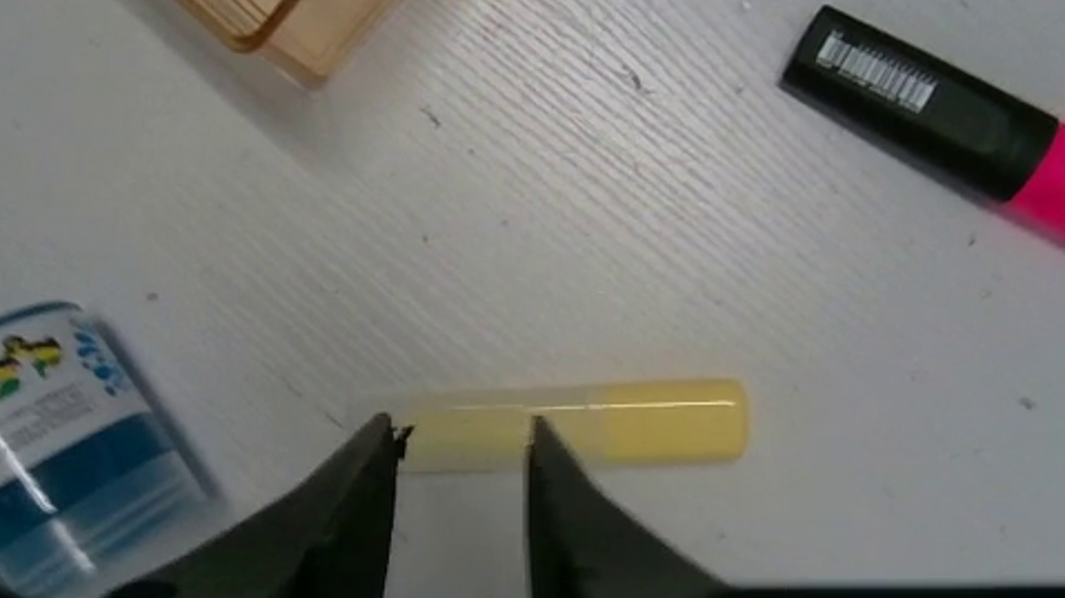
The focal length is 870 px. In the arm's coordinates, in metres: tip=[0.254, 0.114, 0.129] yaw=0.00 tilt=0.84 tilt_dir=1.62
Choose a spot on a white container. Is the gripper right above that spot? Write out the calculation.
White container: pixel (18, 441)
Where the gripper would land: (500, 374)
Gap right in the picture: about -0.118 m
Gap up in the picture: about -0.013 m
Picture right, in the arm's axes = (cos(yaw), sin(yaw)) = (cos(0.00), sin(0.00)) = (1.000, 0.000)
Picture up, in the arm's axes = (-sin(yaw), cos(yaw)) = (0.000, 1.000)
Move = gap right * picture right + gap up * picture up = -0.118 * (1.000, 0.000) + (-0.013) * (0.000, 1.000) = (-0.118, -0.013) m
Target = tip + move = (0.254, 0.114) + (-0.118, -0.013) = (0.136, 0.101) m
Length of the move = sqrt((-0.118)^2 + (-0.013)^2) = 0.119 m
Lined up (within 0.02 m)? 0.119 >= 0.02, so no
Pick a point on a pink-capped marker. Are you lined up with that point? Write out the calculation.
Pink-capped marker: pixel (992, 145)
Where the gripper would land: (500, 374)
Gap right in the picture: about 0.136 m
Gap up in the picture: about 0.067 m
Picture right, in the arm's axes = (cos(yaw), sin(yaw)) = (cos(0.00), sin(0.00)) = (1.000, 0.000)
Picture up, in the arm's axes = (-sin(yaw), cos(yaw)) = (0.000, 1.000)
Move = gap right * picture right + gap up * picture up = 0.136 * (1.000, 0.000) + 0.067 * (0.000, 1.000) = (0.136, 0.067) m
Target = tip + move = (0.254, 0.114) + (0.136, 0.067) = (0.390, 0.181) m
Length of the move = sqrt(0.136^2 + 0.067^2) = 0.152 m
Lined up (within 0.02 m)? 0.152 >= 0.02, so no
